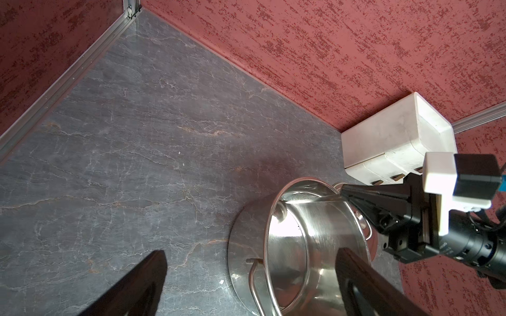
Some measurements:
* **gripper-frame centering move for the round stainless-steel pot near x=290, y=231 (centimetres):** 11.1 right, then 30.6 down
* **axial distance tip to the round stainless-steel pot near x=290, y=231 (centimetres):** 29.0
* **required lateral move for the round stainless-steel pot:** right
